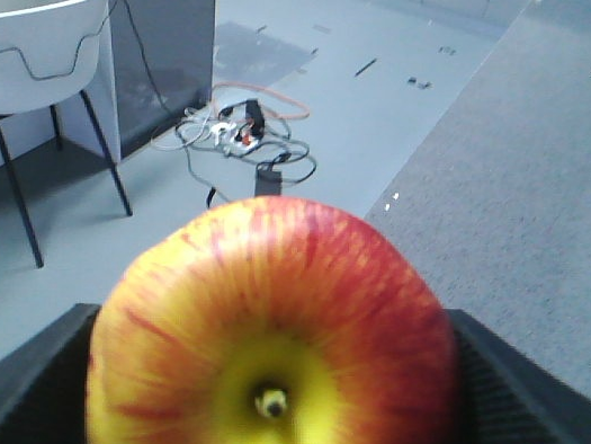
the surface at (258,129) distance to camera (feet) = 8
the surface at (533,125) observed depth (feet) = 3
the surface at (74,234) compared to the surface at (3,322), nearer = surface at (3,322)
camera distance the surface at (269,80) minus the surface at (84,41) (feet) = 4
point-to-point distance the surface at (3,322)–the surface at (84,41) (feet) = 3
